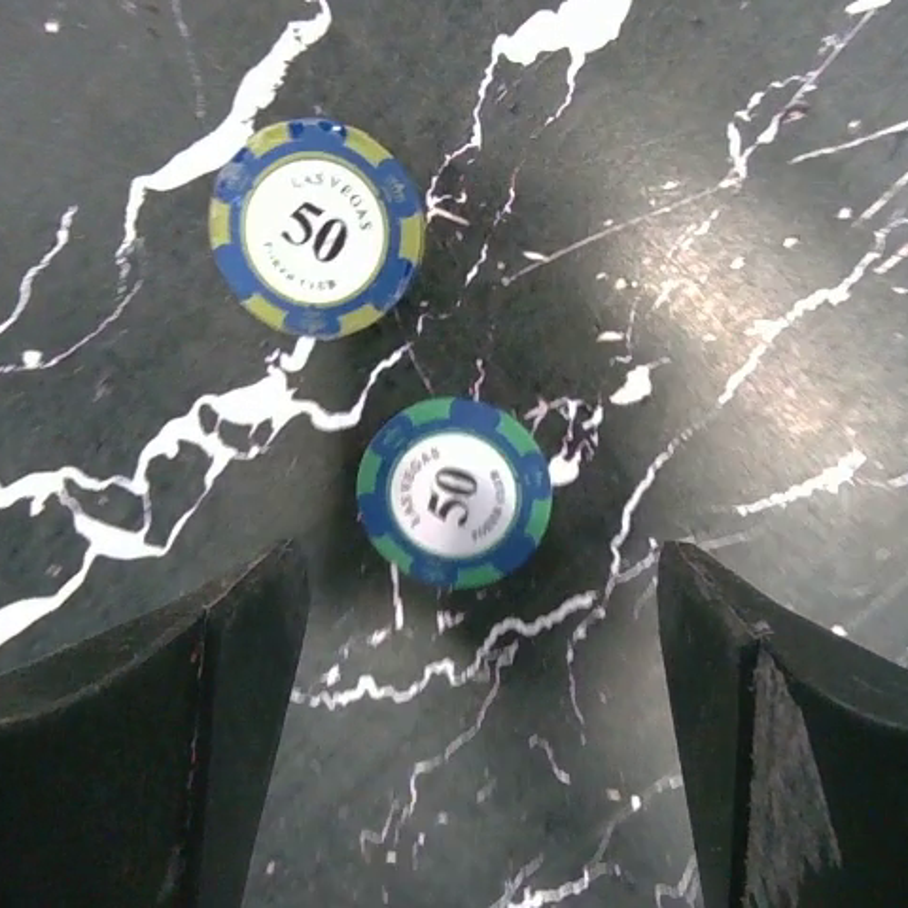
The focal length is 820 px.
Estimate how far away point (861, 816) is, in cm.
6.4
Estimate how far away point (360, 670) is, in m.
0.18
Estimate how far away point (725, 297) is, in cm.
15.9
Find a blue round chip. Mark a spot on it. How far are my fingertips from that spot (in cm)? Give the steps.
Where the fingertips would meet: pixel (478, 559), depth ≈ 14.9 cm
Blue round chip: pixel (316, 209), depth ≈ 15.2 cm
Forward = object depth − fingertip depth = 15.2 − 14.9 = 0.3 cm
Right of the fingertips ≈ -3.0 cm
Down from the fingertips ≈ -6.5 cm
Total distance = √(forward² + right² + down²) = √(0.3² + (-3.0)² + (-6.5)²) = 7.2 cm
